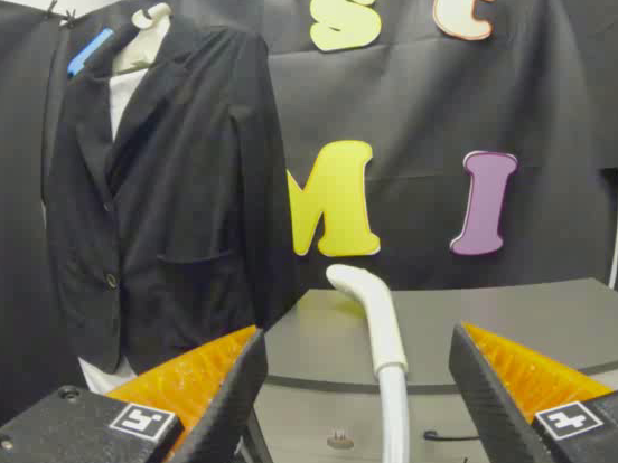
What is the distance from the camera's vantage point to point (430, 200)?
2.875 ft

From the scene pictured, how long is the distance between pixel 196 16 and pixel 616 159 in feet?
4.289

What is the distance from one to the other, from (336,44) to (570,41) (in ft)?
2.205

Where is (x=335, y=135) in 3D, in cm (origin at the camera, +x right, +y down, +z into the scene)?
(6.2, -27.3, 88.5)

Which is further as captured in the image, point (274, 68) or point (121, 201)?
point (274, 68)

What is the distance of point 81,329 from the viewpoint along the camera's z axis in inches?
20.21

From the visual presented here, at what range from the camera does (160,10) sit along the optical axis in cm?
49.7

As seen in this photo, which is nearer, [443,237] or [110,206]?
[110,206]

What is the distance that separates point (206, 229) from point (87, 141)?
0.267 m

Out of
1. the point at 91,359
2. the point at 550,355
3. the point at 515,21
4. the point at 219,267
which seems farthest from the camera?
the point at 515,21

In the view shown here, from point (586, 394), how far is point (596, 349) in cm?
30.8

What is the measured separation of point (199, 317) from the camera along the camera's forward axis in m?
0.458

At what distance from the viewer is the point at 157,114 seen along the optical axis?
0.469m

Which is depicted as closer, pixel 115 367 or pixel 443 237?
pixel 115 367

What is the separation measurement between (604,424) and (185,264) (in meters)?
0.455

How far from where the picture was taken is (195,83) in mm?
468

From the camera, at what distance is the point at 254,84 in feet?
1.537

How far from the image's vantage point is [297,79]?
2.909 ft

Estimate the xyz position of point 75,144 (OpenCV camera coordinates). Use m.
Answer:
(-0.397, -0.150, 0.506)

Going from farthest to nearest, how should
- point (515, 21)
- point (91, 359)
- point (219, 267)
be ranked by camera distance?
1. point (515, 21)
2. point (91, 359)
3. point (219, 267)

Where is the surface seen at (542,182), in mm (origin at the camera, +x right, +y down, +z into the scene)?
(607, -137, 812)

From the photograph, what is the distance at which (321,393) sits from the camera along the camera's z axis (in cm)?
33.8

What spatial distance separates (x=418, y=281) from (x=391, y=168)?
346 mm
